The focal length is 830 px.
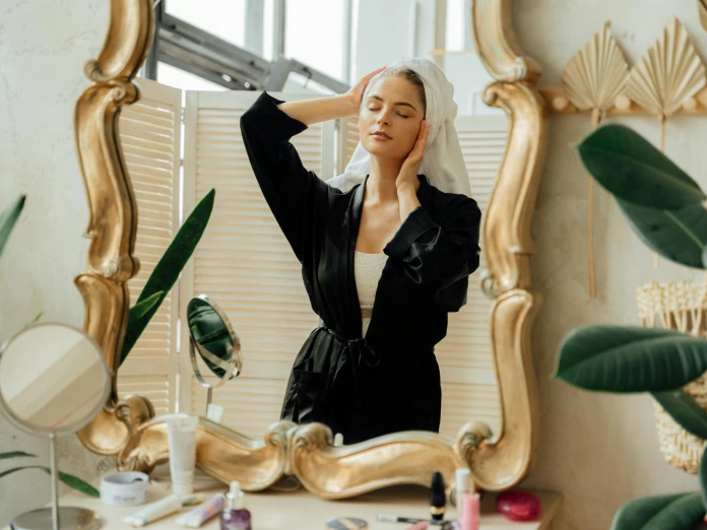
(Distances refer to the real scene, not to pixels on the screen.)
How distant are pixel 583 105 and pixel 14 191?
3.34 feet

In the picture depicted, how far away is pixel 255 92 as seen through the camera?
4.44 feet

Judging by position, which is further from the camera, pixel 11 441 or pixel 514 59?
pixel 11 441

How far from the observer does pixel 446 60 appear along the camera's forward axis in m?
1.23

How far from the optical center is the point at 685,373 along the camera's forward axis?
34.3 inches

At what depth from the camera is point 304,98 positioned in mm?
1326

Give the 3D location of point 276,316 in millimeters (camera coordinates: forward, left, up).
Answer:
(1331, 123, -82)

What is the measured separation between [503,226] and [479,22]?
30cm

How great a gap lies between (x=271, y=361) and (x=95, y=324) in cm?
32

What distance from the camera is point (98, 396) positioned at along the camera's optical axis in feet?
3.95

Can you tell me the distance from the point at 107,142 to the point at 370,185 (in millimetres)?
478

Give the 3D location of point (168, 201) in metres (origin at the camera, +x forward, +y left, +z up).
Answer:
(1.42, 0.32, 0.11)

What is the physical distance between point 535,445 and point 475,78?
545 millimetres

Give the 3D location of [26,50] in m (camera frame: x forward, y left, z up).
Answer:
(1.52, 0.60, 0.39)

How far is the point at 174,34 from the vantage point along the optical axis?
55.8 inches

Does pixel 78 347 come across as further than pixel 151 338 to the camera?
No

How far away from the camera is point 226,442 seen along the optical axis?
53.2 inches

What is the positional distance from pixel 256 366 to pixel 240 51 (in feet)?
1.71

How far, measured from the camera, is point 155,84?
1424 millimetres

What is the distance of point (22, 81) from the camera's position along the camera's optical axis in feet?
5.01

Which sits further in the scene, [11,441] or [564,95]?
[11,441]
